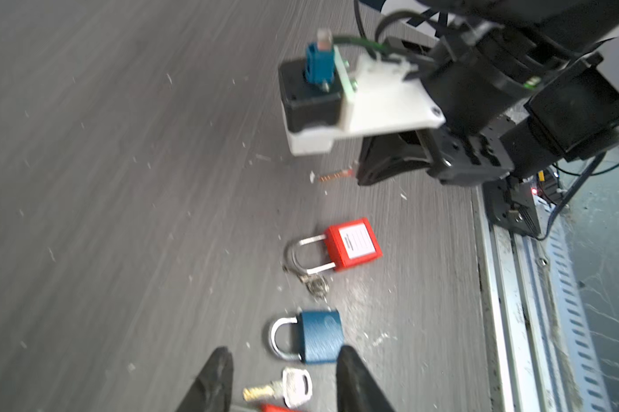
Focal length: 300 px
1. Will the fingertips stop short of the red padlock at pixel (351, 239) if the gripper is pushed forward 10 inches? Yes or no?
no
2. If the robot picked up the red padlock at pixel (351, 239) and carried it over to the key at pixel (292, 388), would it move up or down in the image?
down
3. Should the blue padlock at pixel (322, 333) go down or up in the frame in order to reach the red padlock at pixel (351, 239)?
up
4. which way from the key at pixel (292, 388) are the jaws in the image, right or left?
left
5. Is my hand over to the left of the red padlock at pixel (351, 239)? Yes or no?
yes
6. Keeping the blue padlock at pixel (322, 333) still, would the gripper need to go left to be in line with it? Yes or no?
no
